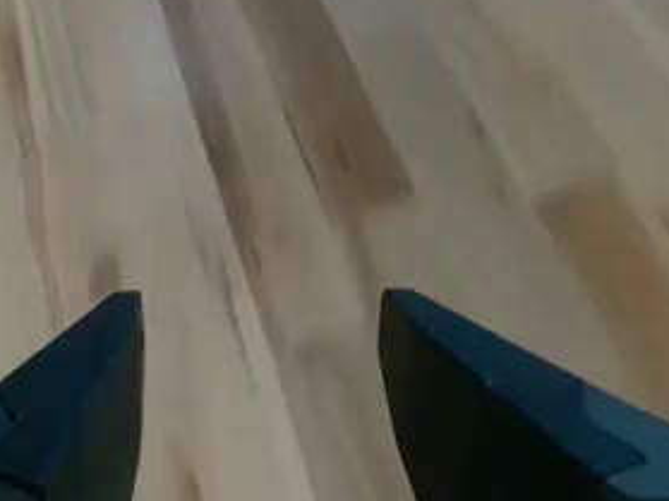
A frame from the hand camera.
Given point 73,487 and point 562,233, return the one closer to the camera.
a: point 73,487 b: point 562,233
-> a
How far away does point 159,216 sit from the point where this was shot?
a: 37.9 cm b: 12.2 cm c: 21.6 cm
-> a
What's the depth of point 130,226 in this frame?
a: 13.2 cm b: 7.8 cm c: 37.8 cm d: 22.3 cm
-> c
What depth would a depth sensor at the camera report for point 178,413?
a: 150.1 cm b: 70.9 cm c: 317.9 cm d: 33.5 cm
-> d
I want to know how far point 478,121 is from the camera.
a: 77.9 cm b: 39.1 cm c: 155.1 cm d: 19.6 cm
-> b
What's the distance from my viewpoint to point 382,209?
a: 21.2 cm b: 37.3 cm
-> b
